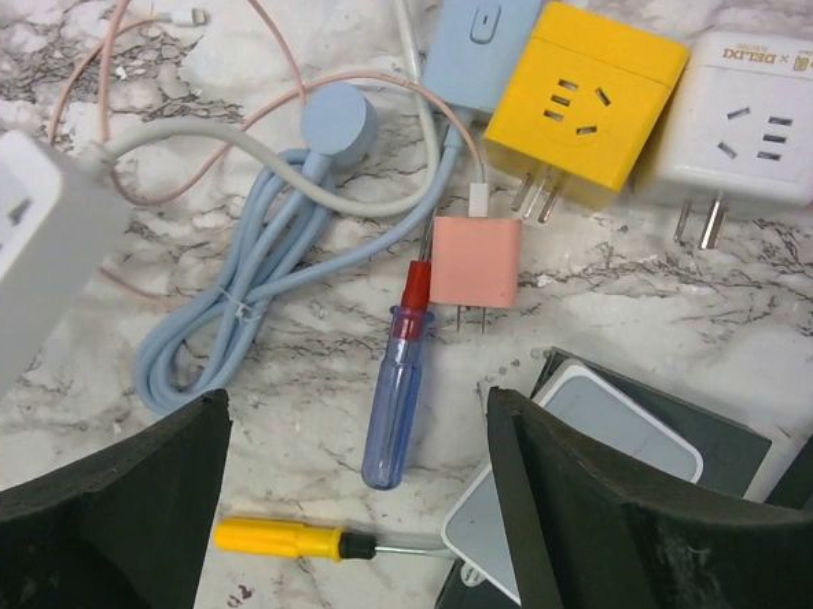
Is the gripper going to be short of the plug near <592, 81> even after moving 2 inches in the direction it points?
Yes.
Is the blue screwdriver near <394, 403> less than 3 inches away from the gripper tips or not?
No.
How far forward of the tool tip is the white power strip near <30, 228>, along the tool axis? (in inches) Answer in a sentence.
The remaining forward travel before the fingers are even with the white power strip near <30, 228> is 2.7 inches.
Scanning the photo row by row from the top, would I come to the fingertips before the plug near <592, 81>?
No.
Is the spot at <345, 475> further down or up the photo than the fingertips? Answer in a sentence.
The spot at <345, 475> is further down in the photo.
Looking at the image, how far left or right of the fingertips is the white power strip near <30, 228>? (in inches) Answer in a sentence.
Relative to the jaws, the side-to-side position of the white power strip near <30, 228> is 4.6 inches left.
